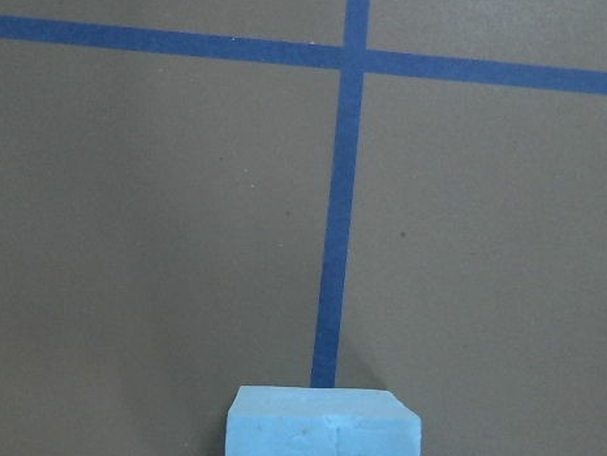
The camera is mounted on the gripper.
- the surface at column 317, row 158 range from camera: 26 cm
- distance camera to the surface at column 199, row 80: 26 cm
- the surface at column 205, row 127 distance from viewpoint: 26 cm
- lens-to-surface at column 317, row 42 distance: 26 cm
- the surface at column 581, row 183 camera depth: 26 cm
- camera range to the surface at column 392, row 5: 27 cm
